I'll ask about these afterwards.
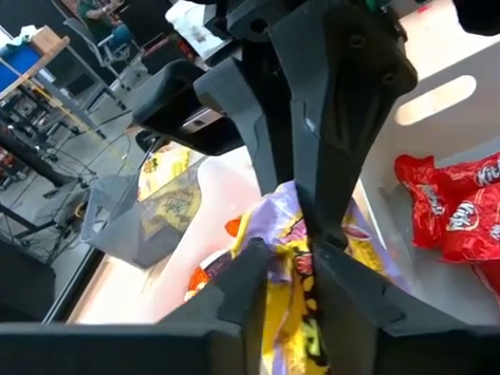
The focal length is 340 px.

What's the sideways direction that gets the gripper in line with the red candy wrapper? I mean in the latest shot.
right
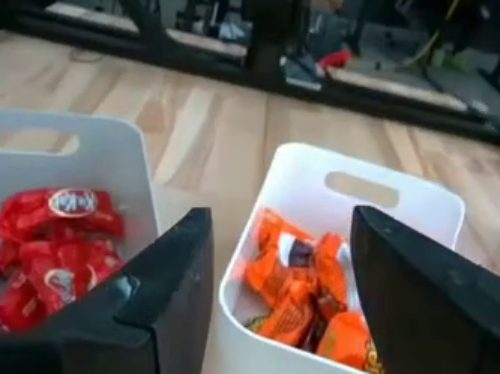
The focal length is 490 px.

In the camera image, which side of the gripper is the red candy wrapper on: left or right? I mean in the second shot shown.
left
